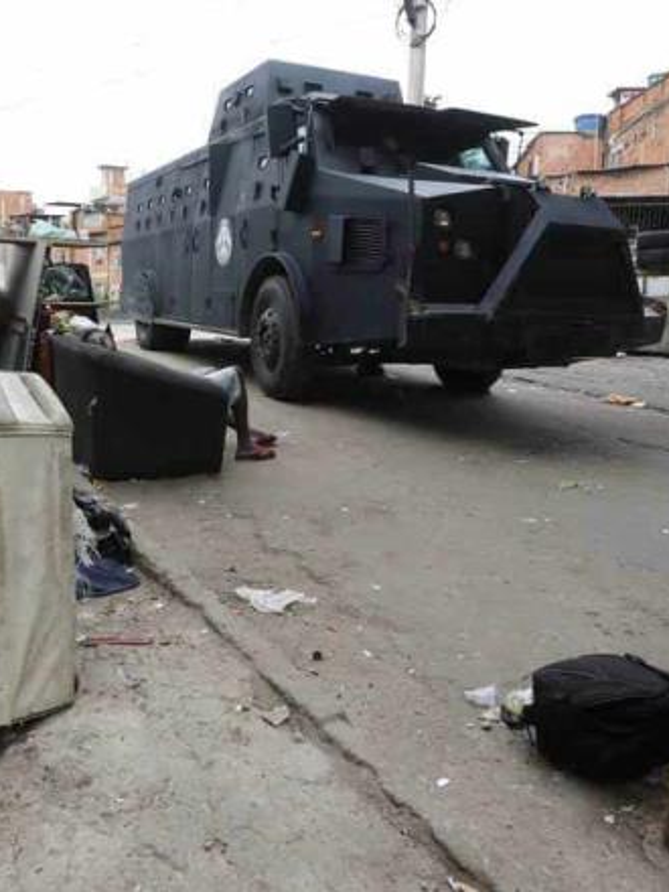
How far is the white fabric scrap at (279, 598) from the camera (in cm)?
328.5
